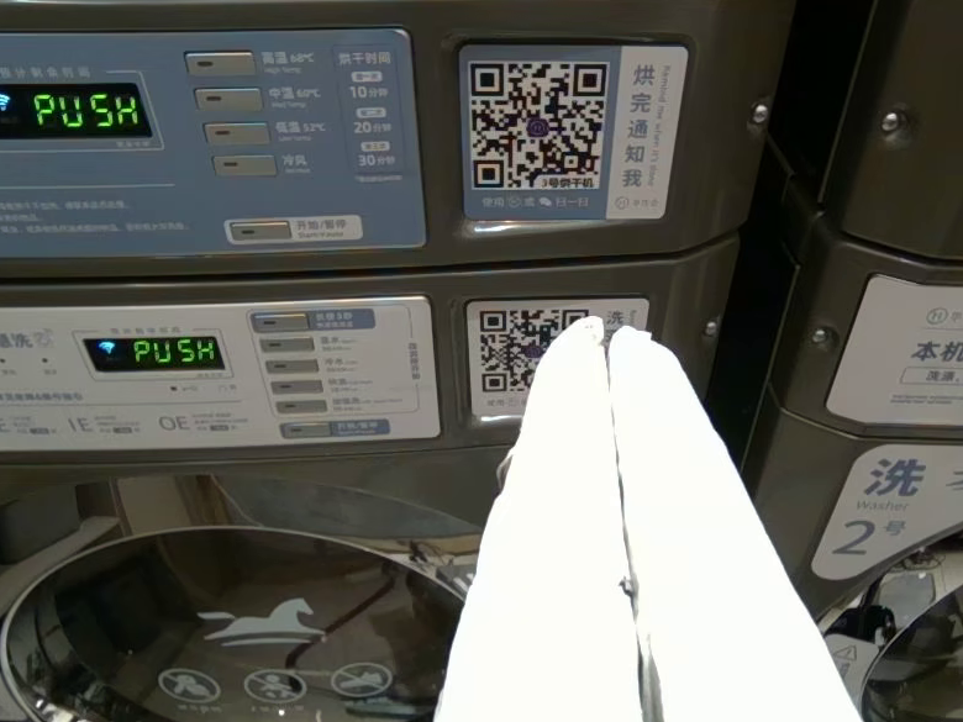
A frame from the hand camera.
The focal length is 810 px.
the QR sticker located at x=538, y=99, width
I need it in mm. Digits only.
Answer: 62
